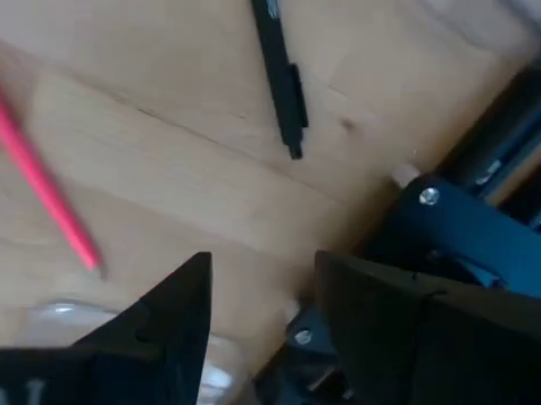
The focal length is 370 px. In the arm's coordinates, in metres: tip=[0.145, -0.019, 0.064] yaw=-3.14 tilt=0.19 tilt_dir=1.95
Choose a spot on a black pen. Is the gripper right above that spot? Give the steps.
Black pen: at (282, 75)
Spot straight below the gripper: (248, 156)
Gap right in the picture ~ 0.013 m
Gap up in the picture ~ 0.038 m
Picture right, in the arm's axes = (cos(yaw), sin(yaw)) = (cos(-3.14), sin(-3.14)) = (-1.000, -0.002)
Picture up, in the arm's axes = (-sin(yaw), cos(yaw)) = (0.002, -1.000)
Move = gap right * picture right + gap up * picture up = 0.013 * (-1.000, -0.002) + 0.038 * (0.002, -1.000) = (-0.013, -0.038) m
Goal = tip + move = (0.145, -0.019) + (-0.013, -0.038) = (0.132, -0.057) m
Length of the move = sqrt((-0.013)**2 + (-0.038)**2) = 0.040 m
Lined up (within 0.02 m)? 0.040 >= 0.02, so no
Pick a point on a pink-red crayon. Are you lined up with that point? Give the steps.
Pink-red crayon: at (5, 131)
Spot straight below the gripper: (248, 156)
Gap right in the picture ~ -0.105 m
Gap up in the picture ~ 0.017 m
Picture right, in the arm's axes = (cos(yaw), sin(yaw)) = (cos(-3.14), sin(-3.14)) = (-1.000, -0.002)
Picture up, in the arm's axes = (-sin(yaw), cos(yaw)) = (0.002, -1.000)
Move = gap right * picture right + gap up * picture up = -0.105 * (-1.000, -0.002) + 0.017 * (0.002, -1.000) = (0.105, -0.017) m
Goal = tip + move = (0.145, -0.019) + (0.105, -0.017) = (0.250, -0.036) m
Length of the move = sqrt(0.105**2 + (-0.017)**2) = 0.106 m
Lined up (within 0.02 m)? 0.106 >= 0.02, so no
